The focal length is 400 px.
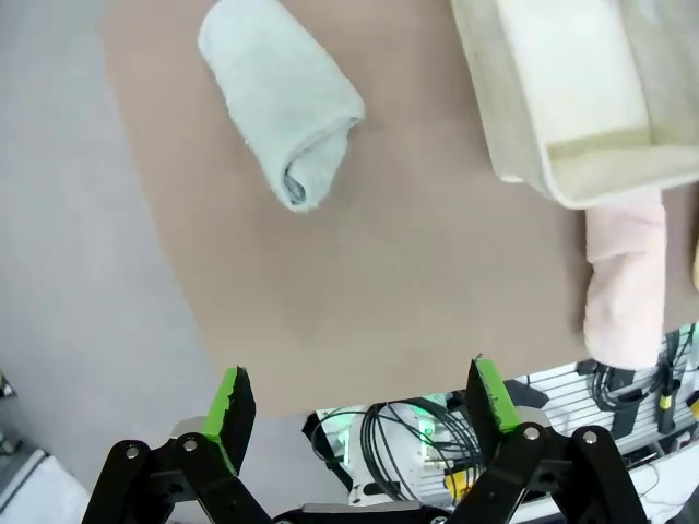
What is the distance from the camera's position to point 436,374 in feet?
1.631

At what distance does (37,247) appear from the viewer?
1.507m

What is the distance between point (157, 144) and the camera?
15.34 inches

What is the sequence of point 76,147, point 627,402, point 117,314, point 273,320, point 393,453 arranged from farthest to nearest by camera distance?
point 117,314, point 76,147, point 627,402, point 393,453, point 273,320

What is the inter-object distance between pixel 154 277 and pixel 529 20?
1598 millimetres

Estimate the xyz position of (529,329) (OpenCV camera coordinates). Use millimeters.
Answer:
(228, 79, 461)

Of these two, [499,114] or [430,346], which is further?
[430,346]

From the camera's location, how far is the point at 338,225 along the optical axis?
1.378 feet

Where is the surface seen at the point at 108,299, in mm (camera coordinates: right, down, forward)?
(-1110, 153, 1594)

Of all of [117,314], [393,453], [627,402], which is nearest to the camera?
[393,453]

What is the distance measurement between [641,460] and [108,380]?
2365mm

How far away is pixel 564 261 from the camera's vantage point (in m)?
0.419

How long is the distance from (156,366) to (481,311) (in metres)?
1.747

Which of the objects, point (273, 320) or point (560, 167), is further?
point (273, 320)

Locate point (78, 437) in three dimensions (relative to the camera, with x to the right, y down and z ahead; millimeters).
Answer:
(-1929, 1217, 2160)

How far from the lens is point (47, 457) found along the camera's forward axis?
234.6 centimetres

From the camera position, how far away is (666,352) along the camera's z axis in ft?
2.078

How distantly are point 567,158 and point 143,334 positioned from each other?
1.815 meters

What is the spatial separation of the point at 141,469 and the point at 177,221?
1.259 feet

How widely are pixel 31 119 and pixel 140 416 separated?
1.670m

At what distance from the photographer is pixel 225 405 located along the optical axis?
11.8cm

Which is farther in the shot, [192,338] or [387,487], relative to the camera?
[192,338]

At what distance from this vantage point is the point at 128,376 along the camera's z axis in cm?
179.8
